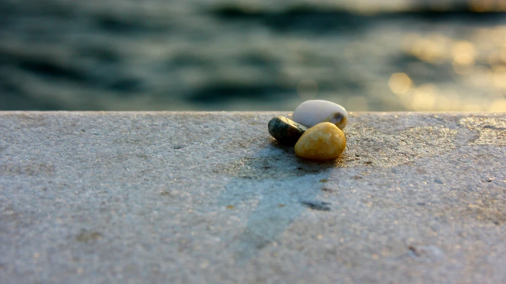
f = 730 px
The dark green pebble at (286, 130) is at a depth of 35.8 cm.
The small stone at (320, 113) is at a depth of 37.3 cm.
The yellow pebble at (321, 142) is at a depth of 33.8 cm.
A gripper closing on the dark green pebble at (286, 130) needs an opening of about 1.7 cm.
